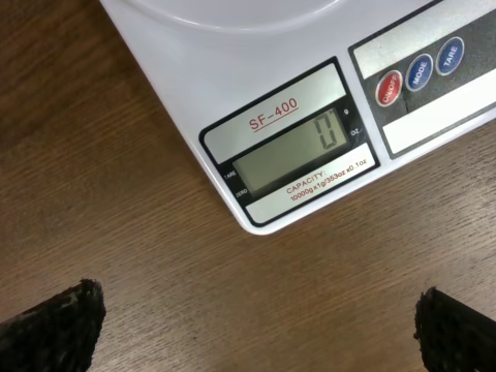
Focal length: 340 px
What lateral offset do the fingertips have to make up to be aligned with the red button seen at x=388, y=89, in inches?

right by 2.2

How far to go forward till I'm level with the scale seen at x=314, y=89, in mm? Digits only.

78

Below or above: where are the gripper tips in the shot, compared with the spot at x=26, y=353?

above

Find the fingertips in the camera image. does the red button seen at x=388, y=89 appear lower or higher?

higher

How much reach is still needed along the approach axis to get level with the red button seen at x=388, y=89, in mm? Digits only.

82

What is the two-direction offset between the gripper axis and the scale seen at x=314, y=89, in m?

right by 0.022, up by 0.046

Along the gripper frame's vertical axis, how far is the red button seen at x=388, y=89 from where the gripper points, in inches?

up by 1.8

